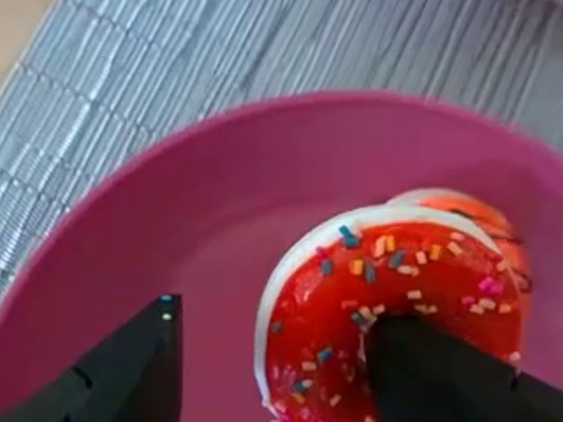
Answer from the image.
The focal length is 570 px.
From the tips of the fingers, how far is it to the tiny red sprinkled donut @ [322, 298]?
Approximately 1.6 centimeters
